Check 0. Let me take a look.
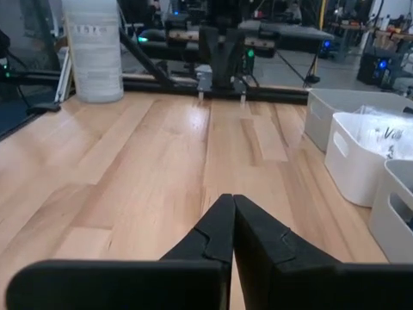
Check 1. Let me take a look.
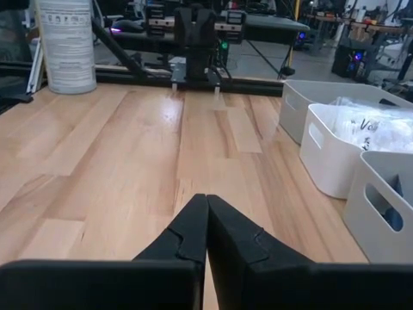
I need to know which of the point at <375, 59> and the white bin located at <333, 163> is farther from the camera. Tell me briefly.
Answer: My answer is the point at <375, 59>.
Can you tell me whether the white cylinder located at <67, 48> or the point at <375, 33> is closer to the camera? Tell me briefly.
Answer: The closer one is the white cylinder located at <67, 48>.
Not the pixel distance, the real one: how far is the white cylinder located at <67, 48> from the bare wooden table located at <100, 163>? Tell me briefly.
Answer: 324 millimetres
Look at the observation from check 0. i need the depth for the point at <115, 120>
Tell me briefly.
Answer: Depth: 559 millimetres.
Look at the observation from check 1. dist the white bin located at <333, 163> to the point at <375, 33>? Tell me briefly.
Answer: Best guess: 5427 millimetres.
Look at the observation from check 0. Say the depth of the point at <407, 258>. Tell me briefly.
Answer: Depth: 254 millimetres.
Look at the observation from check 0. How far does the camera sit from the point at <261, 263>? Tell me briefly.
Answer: Estimated at 66 millimetres.
